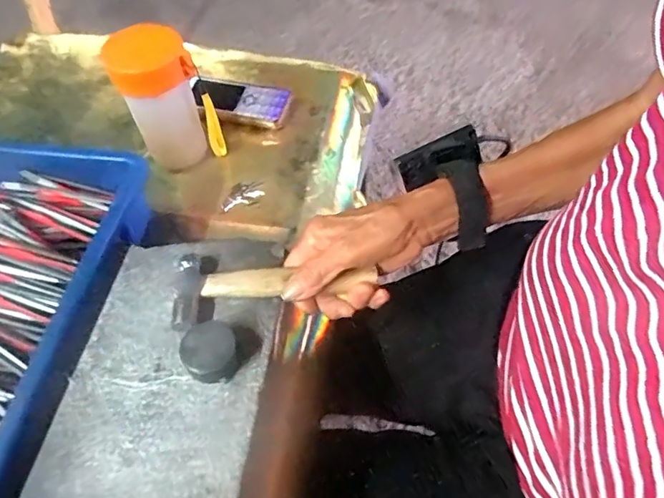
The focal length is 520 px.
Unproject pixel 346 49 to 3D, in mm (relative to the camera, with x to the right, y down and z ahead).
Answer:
(45, -609, 1572)

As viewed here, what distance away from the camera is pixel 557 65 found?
4.734ft

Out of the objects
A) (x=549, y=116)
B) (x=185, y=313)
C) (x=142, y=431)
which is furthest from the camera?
(x=549, y=116)

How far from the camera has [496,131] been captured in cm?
135.3

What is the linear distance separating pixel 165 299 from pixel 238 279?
2.36 inches

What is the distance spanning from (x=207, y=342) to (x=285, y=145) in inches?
11.12

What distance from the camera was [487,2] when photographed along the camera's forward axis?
1.713 meters

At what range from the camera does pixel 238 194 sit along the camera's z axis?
0.533m

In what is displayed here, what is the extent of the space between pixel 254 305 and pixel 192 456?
11.3cm

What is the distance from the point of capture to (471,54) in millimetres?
1517

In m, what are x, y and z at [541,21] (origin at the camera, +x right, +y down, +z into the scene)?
(0.655, -0.711, 1.614)

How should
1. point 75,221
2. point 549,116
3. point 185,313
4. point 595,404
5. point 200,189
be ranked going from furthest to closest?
point 549,116 → point 200,189 → point 75,221 → point 185,313 → point 595,404

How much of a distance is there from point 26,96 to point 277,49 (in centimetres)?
106.5

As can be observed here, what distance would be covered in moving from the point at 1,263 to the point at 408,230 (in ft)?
1.062

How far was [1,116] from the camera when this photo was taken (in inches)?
24.10

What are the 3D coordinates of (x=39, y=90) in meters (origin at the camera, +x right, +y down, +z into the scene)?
(-0.350, -0.190, 0.618)

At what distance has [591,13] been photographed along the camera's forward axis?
162.1 centimetres

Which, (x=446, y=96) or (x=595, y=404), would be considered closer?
(x=595, y=404)

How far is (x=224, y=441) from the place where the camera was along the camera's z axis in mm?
332

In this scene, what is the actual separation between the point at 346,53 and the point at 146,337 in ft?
4.478

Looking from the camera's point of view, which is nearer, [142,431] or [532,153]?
[142,431]

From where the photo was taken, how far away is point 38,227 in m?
0.445
